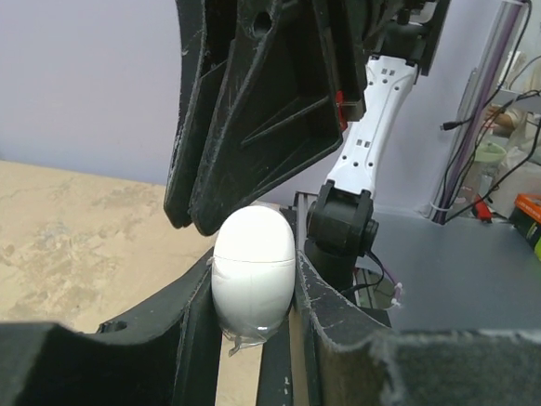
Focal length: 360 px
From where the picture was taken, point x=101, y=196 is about 68.0 centimetres away.
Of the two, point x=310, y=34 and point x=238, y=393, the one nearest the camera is point x=310, y=34.
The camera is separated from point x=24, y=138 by 78.5 centimetres.
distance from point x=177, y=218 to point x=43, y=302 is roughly 38.9 centimetres
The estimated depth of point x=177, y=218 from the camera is 14.6 centimetres.
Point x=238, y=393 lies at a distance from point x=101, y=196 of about 47.0 centimetres.
